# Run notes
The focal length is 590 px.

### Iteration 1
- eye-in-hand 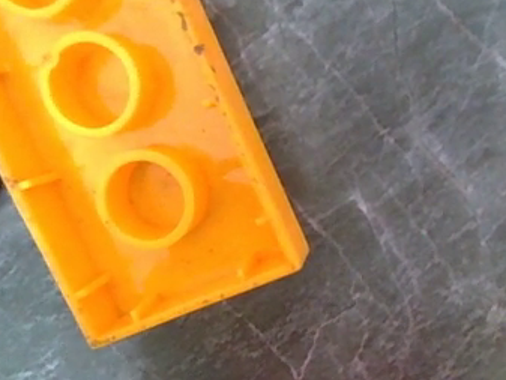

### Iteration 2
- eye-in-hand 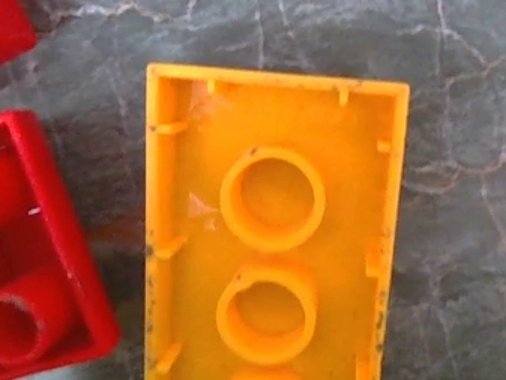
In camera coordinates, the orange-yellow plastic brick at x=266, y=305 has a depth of 80 mm.
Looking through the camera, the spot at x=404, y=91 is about 69 mm away.
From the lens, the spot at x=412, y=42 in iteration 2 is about 80 mm away.
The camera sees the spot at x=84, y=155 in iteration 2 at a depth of 91 mm.
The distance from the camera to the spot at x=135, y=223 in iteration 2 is 92 mm.
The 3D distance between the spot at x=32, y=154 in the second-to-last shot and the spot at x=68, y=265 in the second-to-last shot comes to 16 mm.
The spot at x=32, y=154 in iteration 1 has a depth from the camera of 84 mm.
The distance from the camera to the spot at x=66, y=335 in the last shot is 78 mm.
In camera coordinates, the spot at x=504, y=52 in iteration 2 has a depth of 78 mm.
